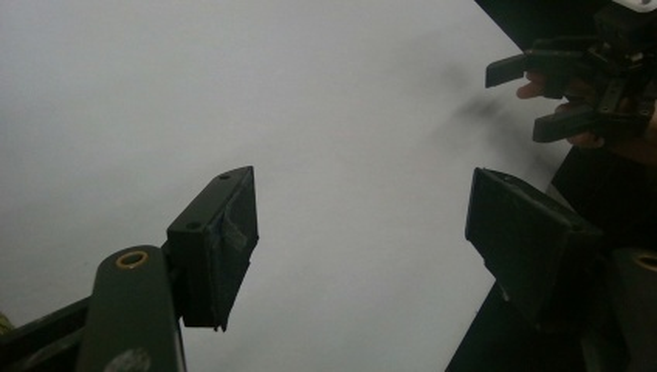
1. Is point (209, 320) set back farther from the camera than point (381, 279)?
No.
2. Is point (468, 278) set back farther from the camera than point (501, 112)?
No.
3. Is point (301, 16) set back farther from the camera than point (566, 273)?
Yes.
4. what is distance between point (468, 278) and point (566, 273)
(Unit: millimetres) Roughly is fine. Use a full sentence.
The estimated distance from point (566, 273) to point (468, 278) is 217 mm.
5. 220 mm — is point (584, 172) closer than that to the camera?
No.
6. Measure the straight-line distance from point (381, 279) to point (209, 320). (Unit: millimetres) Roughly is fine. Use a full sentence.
The segment joining point (381, 279) and point (209, 320) has a length of 178 mm.
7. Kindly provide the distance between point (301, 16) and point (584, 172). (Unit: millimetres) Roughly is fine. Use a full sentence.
A string stretched from point (301, 16) to point (584, 172) would measure 378 mm.
